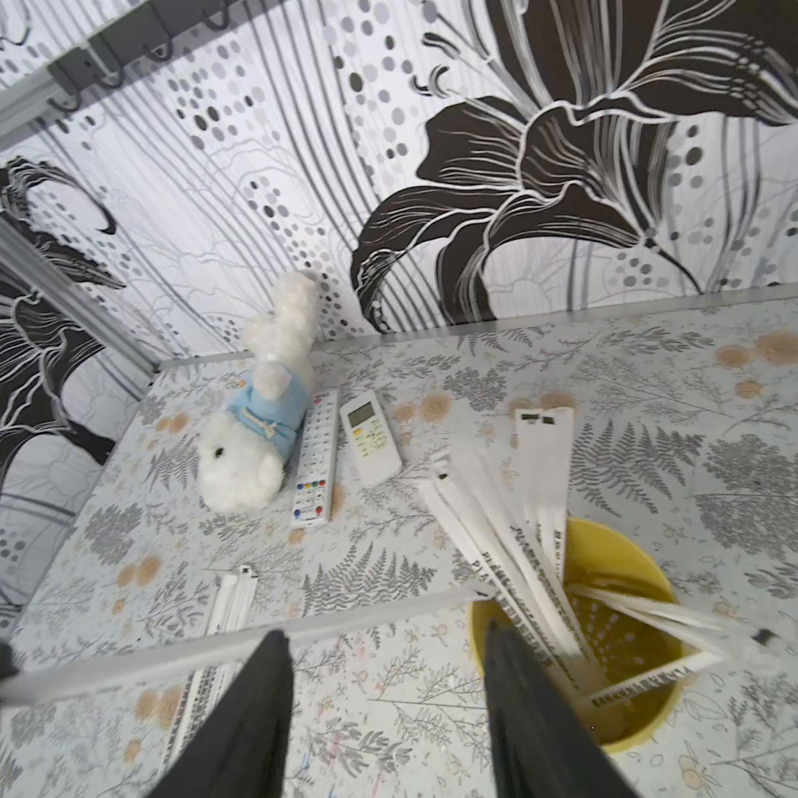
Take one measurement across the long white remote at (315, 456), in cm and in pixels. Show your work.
Real span ≈ 17.5 cm
Opposite edges: (308, 526), (323, 392)
Span in pixels = √((323 - 308)² + (526 - 392)²) = 135 px
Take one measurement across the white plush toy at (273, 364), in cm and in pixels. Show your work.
Real span ≈ 30.8 cm
Opposite edges: (222, 511), (306, 273)
Span in pixels = √((306 - 222)² + (511 - 273)²) = 252 px
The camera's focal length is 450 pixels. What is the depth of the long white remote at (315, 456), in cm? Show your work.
Depth = focal length × real span / span in pixels = 450 × 17.5 / 135 = 58.3 cm
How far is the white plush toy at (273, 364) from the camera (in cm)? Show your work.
Depth = focal length × real span / span in pixels = 450 × 30.8 / 252 = 55.0 cm
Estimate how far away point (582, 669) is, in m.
0.292
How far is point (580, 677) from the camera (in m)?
0.293
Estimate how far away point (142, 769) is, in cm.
46.5
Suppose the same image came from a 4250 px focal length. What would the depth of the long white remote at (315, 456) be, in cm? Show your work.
Depth = focal length × real span / span in pixels = 4250 × 17.5 / 135 = 550.9 cm
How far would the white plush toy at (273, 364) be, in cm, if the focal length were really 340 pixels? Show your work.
Depth = focal length × real span / span in pixels = 340 × 30.8 / 252 = 41.6 cm
